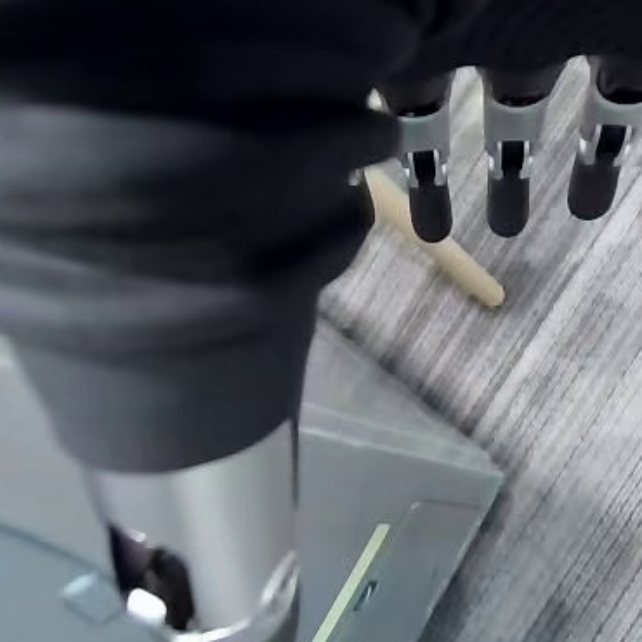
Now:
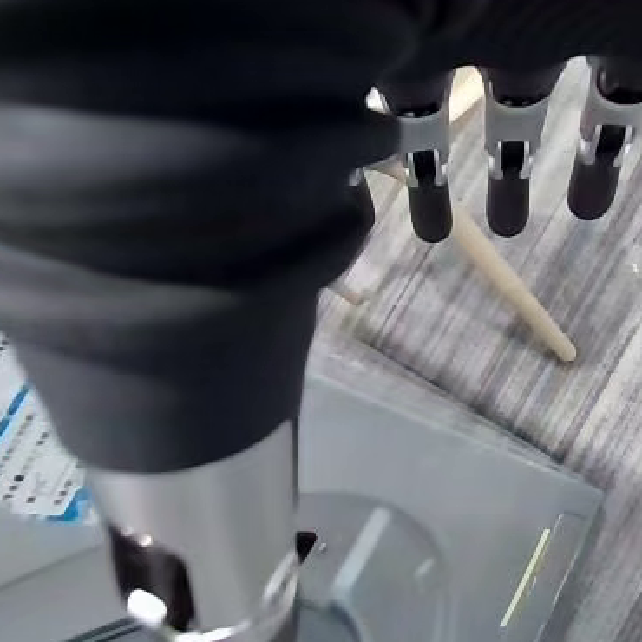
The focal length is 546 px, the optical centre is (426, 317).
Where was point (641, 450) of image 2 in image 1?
[565, 421]
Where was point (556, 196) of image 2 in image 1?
hidden
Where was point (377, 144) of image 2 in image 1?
on the gripper
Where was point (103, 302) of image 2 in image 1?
on the gripper
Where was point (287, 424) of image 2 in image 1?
on the gripper
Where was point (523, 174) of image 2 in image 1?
on the gripper
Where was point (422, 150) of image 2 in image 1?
on the gripper
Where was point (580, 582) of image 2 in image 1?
[473, 584]
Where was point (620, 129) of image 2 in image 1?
on the gripper
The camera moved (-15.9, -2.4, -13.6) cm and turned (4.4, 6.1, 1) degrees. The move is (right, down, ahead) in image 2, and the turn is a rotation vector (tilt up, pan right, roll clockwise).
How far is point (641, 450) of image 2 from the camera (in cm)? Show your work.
In image 1: (565, 421)
Lens distortion: small
Corrected for the turn = (565, 421) rotated by (-4.4, -6.1, -1) degrees = (508, 461)
Shift in x = 508 - 641 = -133 px
Pixels from centre = 508 - 426 = 82 px
Depth = (focal length * move right - pixels from centre * move ahead) / shift = (546 * (-15.9) - 82 * (-13.6)) / (-133) = (-8681.4 - (-1115.2)) / (-133) = -7566.2 / (-133) = 56.9 cm
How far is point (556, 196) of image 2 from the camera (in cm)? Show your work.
In image 1: hidden, so can't triangulate
Estimated depth: about 75.1 cm
